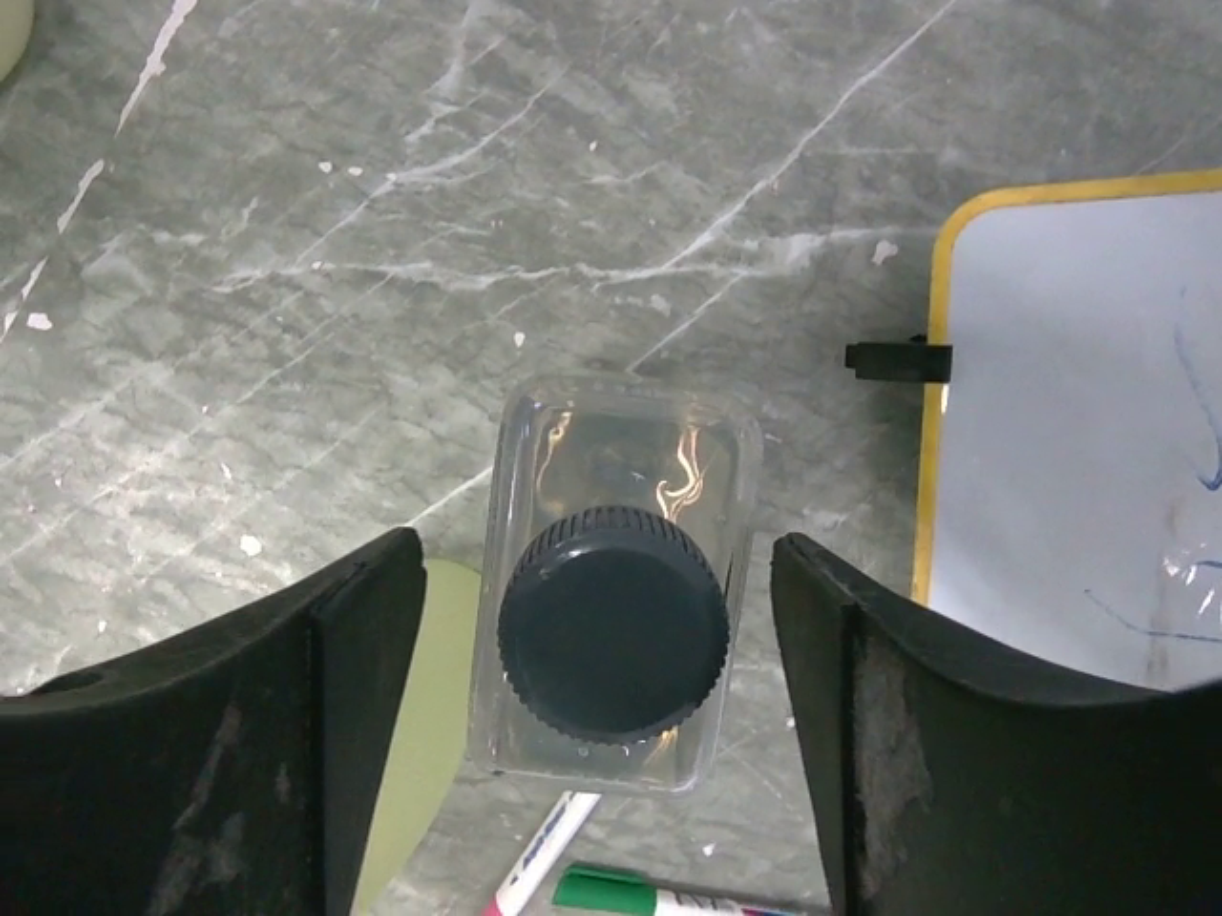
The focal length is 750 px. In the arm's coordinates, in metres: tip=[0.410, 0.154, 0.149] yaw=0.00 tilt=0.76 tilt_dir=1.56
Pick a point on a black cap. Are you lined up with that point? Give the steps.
Black cap: pixel (613, 628)
Spot straight below the gripper: (609, 537)
Offset right in the picture ≈ 0.001 m
Offset up in the picture ≈ -0.005 m
Picture right, in the arm's axes = (cos(yaw), sin(yaw)) = (cos(0.00), sin(0.00)) = (1.000, 0.000)
Picture up, in the arm's axes = (-sin(yaw), cos(yaw)) = (0.000, 1.000)
Move = offset right × picture right + offset up × picture up = 0.001 × (1.000, 0.000) + (-0.005) × (0.000, 1.000) = (0.001, -0.005) m
Target = tip + move = (0.410, 0.154) + (0.001, -0.005) = (0.411, 0.149) m
Distance to move = √(0.001² + (-0.005)²) = 0.005 m
Lined up (within 0.02 m)? 0.005 < 0.02, so yes
